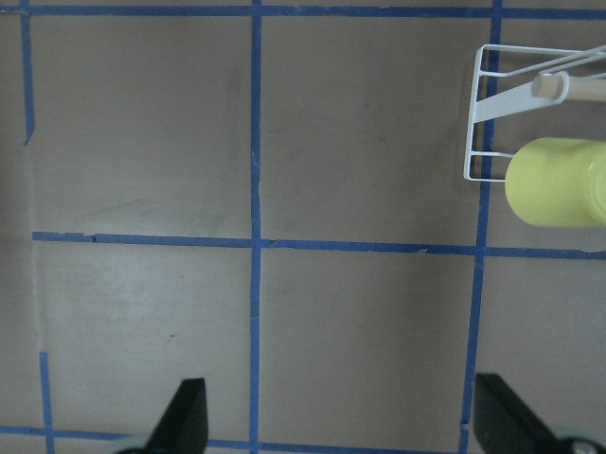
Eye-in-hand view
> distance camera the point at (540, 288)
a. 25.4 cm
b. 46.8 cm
b
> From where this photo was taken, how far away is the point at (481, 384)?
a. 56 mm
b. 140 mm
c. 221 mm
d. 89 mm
b
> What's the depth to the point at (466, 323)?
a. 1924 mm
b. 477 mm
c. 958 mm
b
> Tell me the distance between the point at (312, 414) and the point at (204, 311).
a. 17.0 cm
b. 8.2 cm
a
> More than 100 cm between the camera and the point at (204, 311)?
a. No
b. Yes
a
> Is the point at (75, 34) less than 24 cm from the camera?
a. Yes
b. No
b
